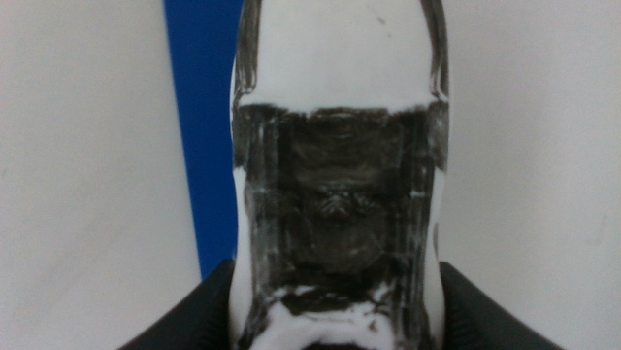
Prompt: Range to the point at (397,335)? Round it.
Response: 8 cm

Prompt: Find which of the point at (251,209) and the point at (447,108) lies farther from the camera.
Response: The point at (447,108)

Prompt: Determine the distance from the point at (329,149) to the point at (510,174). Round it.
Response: 14 cm

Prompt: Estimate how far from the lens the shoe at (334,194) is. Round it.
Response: 8 cm

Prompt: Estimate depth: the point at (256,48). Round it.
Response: 9 cm

